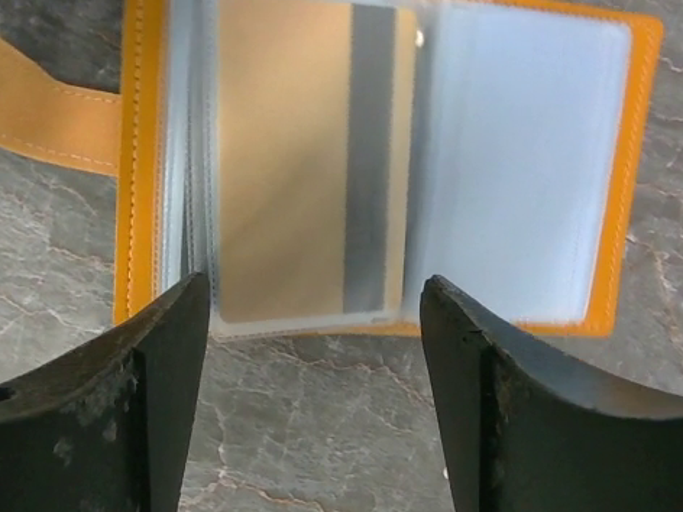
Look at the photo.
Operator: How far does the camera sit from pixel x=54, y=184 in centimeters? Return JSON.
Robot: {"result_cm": 14.7}
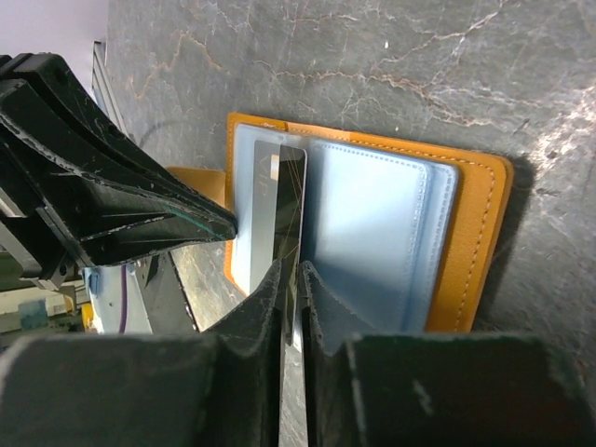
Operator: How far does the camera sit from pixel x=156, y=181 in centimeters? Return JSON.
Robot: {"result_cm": 18.8}
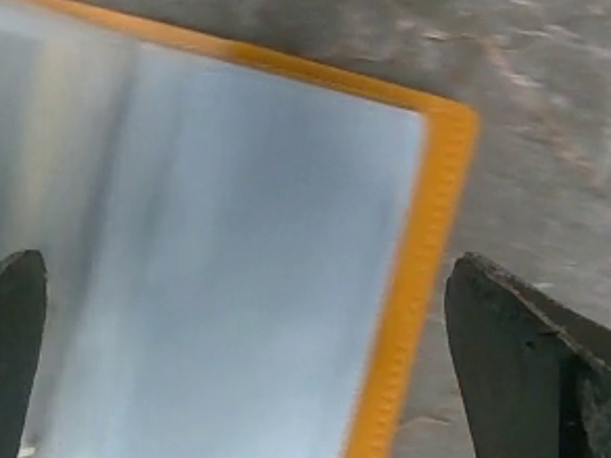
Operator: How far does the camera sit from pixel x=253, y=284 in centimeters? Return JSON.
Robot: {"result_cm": 17.2}
